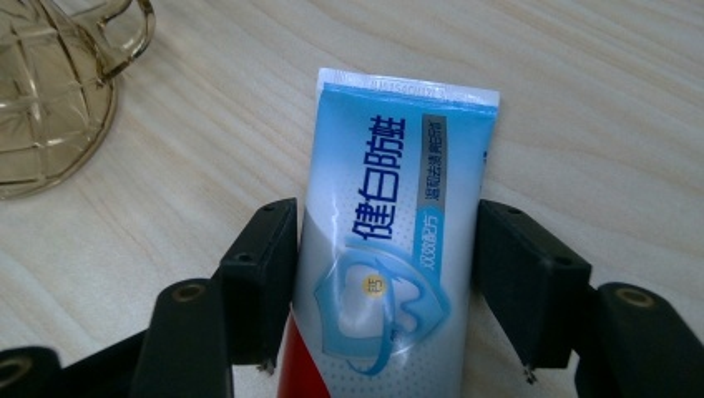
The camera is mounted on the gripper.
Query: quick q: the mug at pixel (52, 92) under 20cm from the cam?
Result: yes
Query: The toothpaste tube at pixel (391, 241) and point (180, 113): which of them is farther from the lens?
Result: point (180, 113)
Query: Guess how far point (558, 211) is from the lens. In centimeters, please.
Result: 11.1cm
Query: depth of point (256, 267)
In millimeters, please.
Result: 65mm
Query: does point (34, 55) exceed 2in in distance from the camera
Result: yes
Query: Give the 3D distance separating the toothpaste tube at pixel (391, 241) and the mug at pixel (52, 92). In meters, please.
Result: 0.110m
